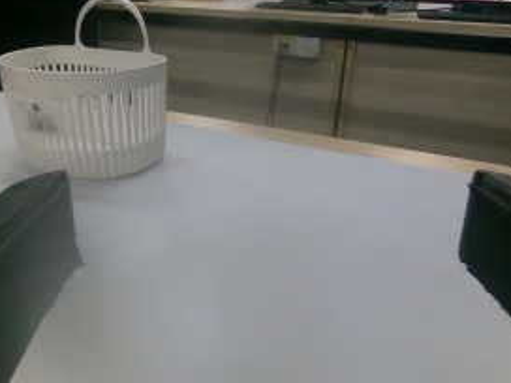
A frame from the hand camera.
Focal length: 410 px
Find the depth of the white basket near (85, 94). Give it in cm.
approx. 33.4 centimetres

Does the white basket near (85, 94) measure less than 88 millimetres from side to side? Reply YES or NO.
NO

